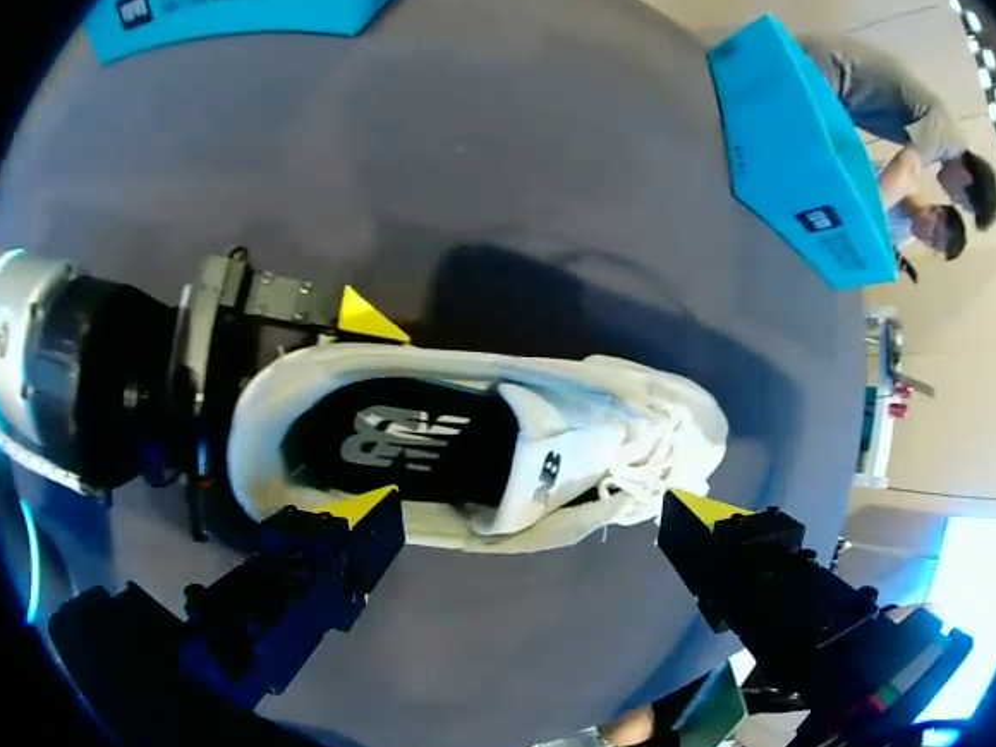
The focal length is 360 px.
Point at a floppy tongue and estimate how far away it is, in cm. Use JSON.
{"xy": [567, 442], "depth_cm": 11.9}
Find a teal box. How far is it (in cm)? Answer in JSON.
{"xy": [801, 163], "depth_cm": 24.8}
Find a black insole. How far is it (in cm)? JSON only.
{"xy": [433, 438], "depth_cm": 16.4}
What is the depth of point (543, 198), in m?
0.235
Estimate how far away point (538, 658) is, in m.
0.227
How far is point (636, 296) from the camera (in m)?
0.267
